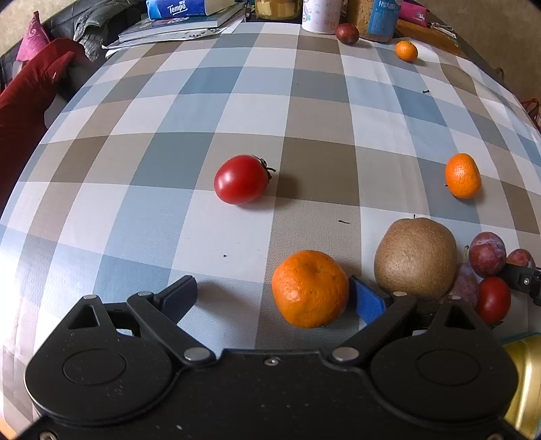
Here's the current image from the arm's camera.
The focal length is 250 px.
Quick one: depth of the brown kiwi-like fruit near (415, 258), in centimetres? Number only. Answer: 12.2
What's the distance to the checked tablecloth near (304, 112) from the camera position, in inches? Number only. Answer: 9.2
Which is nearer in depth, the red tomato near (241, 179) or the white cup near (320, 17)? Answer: red tomato
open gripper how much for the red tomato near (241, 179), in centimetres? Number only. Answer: 3.5
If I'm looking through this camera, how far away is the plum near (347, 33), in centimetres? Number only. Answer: 29.8
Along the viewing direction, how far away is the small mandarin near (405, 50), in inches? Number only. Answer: 11.4
